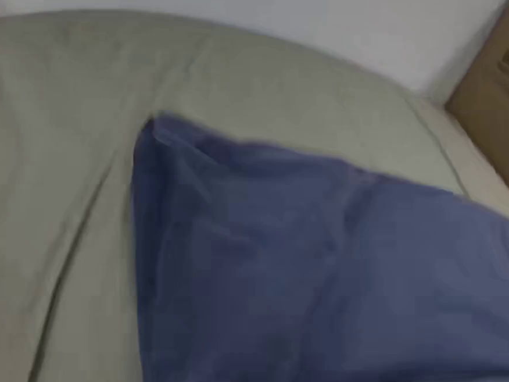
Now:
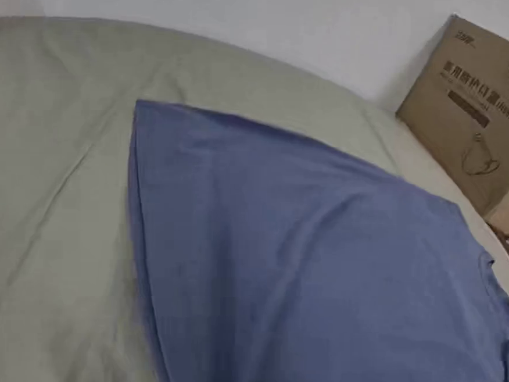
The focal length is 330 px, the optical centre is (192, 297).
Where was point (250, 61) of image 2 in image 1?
[278, 53]
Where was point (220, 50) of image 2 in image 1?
[238, 40]
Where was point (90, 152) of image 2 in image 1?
[44, 354]
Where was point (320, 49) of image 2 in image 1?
[358, 31]
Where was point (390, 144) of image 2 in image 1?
[460, 168]
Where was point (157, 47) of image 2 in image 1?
[154, 47]
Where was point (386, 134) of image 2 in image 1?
[449, 148]
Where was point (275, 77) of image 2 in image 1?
[314, 77]
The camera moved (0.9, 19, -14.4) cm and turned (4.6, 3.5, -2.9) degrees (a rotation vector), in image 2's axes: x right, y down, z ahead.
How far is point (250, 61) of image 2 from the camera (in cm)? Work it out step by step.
Match in image 1: (278, 53)
Lens distortion: too large to triangulate
Estimated depth ≈ 72.5 cm
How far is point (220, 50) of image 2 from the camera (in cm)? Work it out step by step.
Match in image 1: (238, 40)
Lens distortion: too large to triangulate
Estimated depth ≈ 71.7 cm
